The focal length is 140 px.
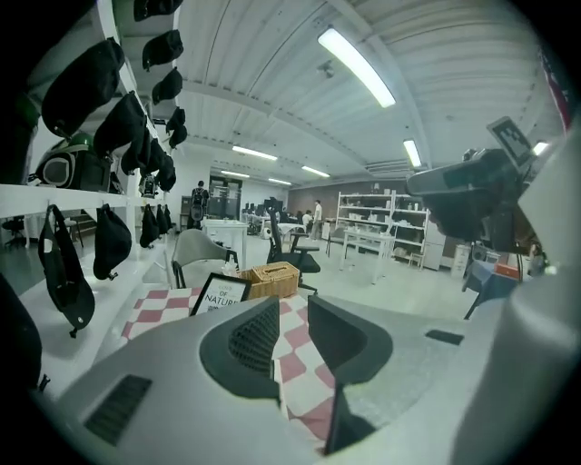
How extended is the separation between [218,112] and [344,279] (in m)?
3.86

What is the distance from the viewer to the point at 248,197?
4.88m

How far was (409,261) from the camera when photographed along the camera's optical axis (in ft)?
9.62

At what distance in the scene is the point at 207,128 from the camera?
245.2 centimetres

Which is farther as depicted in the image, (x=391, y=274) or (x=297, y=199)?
(x=297, y=199)

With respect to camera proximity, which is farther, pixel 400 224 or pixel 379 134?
pixel 400 224

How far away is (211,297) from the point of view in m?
0.36

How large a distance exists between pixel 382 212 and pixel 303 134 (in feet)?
10.32

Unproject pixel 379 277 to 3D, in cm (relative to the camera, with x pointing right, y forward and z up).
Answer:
(162.7, 224.6, -90.1)

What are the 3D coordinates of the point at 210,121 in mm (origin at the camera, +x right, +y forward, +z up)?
(-1748, 2196, 2312)

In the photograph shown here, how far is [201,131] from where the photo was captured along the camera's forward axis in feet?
8.30

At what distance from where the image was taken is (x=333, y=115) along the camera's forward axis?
6.540ft

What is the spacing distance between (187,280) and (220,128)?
3.19 meters

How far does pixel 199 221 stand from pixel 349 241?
12.839 ft

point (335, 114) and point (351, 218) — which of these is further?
point (351, 218)

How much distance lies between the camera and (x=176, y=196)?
11.159 ft

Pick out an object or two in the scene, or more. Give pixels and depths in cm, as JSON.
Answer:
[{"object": "framed sign", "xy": [216, 291], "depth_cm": 37.4}]

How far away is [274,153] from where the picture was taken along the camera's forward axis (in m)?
3.96
